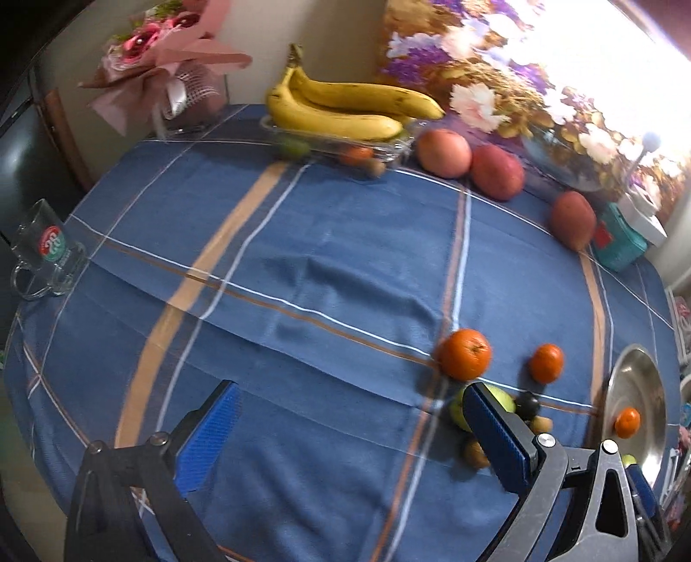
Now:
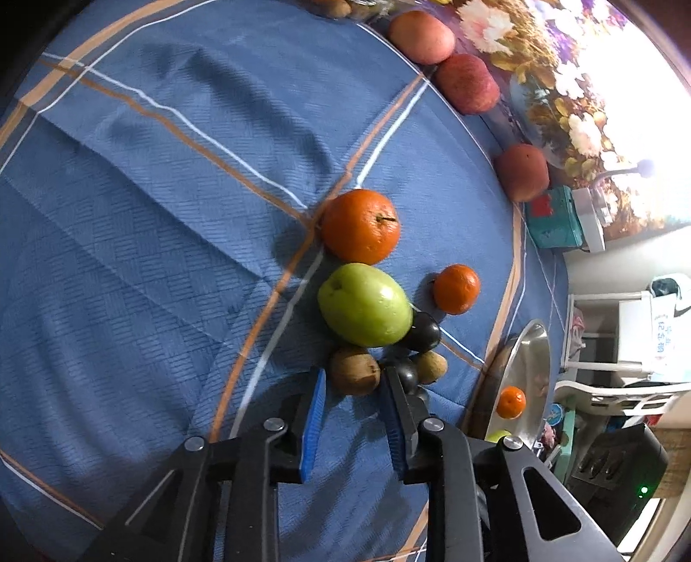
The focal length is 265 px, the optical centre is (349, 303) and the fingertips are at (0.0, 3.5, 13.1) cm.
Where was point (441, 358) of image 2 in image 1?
[546, 419]
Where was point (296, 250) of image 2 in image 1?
[430, 383]
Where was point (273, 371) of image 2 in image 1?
[431, 459]
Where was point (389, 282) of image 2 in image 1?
[493, 387]
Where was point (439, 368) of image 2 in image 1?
[545, 427]
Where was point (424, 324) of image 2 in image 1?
[526, 401]
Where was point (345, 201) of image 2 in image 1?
[450, 345]
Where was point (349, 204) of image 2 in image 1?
[453, 346]
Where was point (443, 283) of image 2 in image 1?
[535, 364]
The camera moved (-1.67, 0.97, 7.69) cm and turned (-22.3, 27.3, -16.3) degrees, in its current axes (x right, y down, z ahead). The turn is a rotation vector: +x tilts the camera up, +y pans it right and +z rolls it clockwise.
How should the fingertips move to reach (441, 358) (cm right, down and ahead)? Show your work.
Same point in image 1: (546, 419)
Lens distortion: too large to triangulate
Depth by eye ≈ 16.1 cm
Right of the camera ≈ 5.9 cm
Down from the camera ≈ 3.5 cm
Offset = (right, down, depth) − fingertips = (5.9, 3.5, 16.1) − (0.0, 3.5, 13.1) = (5.9, 0.0, 3.0) cm
Between the fingers? no
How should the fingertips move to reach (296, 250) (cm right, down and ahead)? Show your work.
Same point in image 1: (430, 383)
Lens distortion: too large to triangulate
Depth by eye ≈ 12.7 cm
Right of the camera = (x − centre x) × depth / focal length = (296 − 349) × 12.7 / 265 = -2.5 cm
Down from the camera = (y − centre y) × depth / focal length = (250 − 303) × 12.7 / 265 = -2.5 cm
Offset = (right, down, depth) − fingertips = (-2.5, -2.5, 12.7) − (0.0, 3.5, 13.1) = (-2.5, -6.0, -0.4) cm
Between the fingers? no
